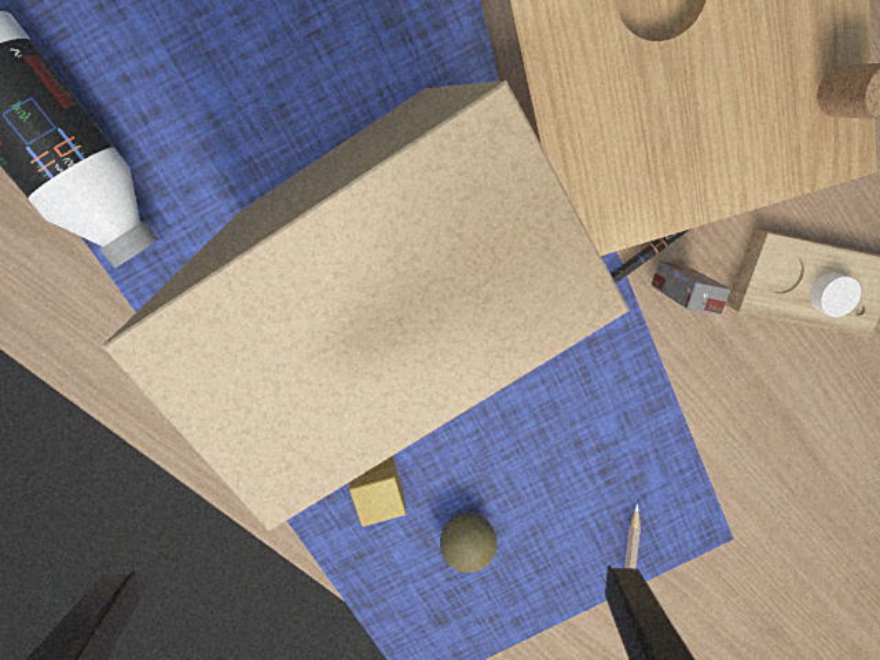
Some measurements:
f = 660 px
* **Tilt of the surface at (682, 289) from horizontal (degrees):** 90
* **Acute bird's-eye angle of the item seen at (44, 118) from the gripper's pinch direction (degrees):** 59
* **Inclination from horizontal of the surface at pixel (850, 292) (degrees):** 0
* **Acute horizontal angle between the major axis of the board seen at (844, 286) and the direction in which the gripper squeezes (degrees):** 12
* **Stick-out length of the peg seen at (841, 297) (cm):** 1.2
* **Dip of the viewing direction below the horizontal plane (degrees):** 69
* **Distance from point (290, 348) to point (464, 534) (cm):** 31.8
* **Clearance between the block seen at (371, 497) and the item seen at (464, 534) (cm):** 3.7
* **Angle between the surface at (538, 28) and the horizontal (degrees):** 0
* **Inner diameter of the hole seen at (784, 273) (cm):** 2.9
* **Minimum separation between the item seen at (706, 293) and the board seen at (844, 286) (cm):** 3.7
